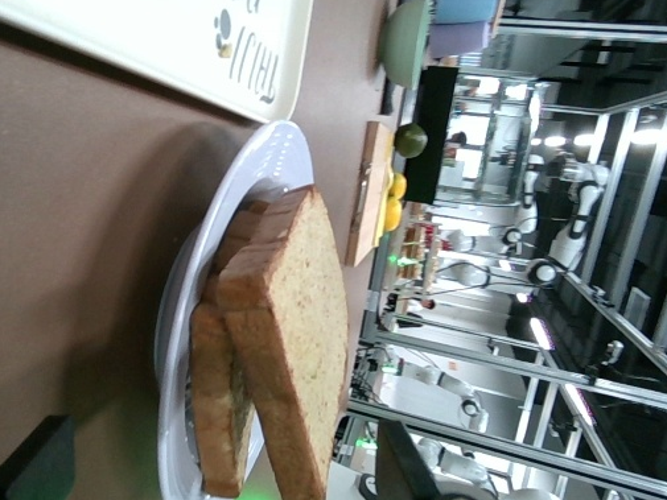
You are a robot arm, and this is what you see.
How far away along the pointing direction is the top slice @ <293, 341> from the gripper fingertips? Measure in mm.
Estimated 45 millimeters.
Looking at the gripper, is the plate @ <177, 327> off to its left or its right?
Left.
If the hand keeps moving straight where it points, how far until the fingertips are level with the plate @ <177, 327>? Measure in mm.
27 millimeters forward.
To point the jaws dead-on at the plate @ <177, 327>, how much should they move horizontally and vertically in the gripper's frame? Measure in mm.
Shift 19 millimeters left and 32 millimeters up.
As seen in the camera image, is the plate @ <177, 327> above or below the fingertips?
The plate @ <177, 327> appears above the fingertips in the camera image.
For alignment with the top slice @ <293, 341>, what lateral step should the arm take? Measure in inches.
Just about 1 inch right.
